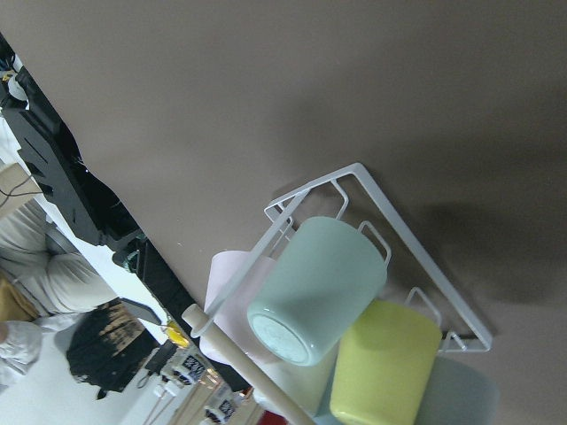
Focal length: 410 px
Measured from the camera, point 436,55 is 10 inches away.
Measured from the camera, the farther of point 314,177 and point 467,106 is point 314,177.
Taking depth into account, point 81,296 and point 314,177 are 51 inches apart.
The scene depth at point 81,296 is 56 inches.
Comparing point 348,43 with point 123,100, the nearer to the camera is point 348,43.
Seen from the camera, point 319,396 lies at a depth of 14 inches.
